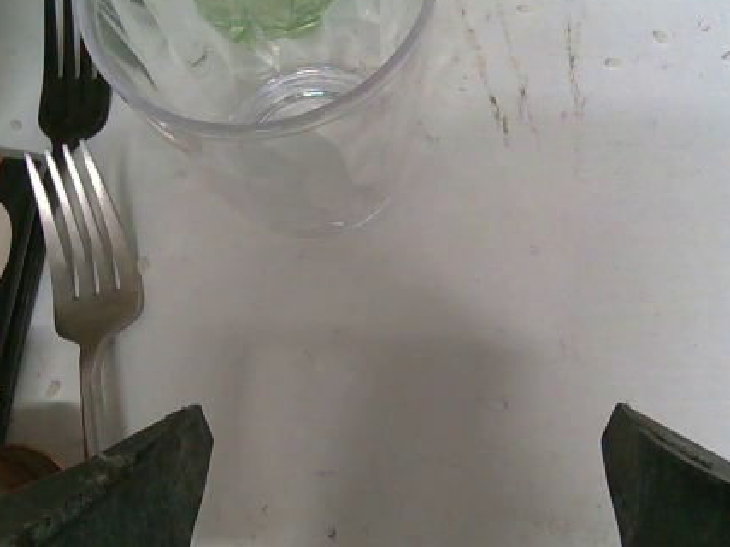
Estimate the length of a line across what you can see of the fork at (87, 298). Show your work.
Actual span ≈ 2.5 cm
Endpoints: (55, 304), (141, 288)
Span in pixels = √((141 - 55)² + (304 - 288)²) = 87 px
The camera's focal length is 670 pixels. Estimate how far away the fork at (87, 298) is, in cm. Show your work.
Distance = focal length × actual span / span in pixels = 670 × 2.5 / 87 = 19.3 cm
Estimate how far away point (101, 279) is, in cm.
19.9
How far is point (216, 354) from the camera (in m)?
0.194
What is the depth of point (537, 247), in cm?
19.3
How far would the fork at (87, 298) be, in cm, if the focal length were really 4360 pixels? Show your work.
Distance = focal length × actual span / span in pixels = 4360 × 2.5 / 87 = 125.3 cm
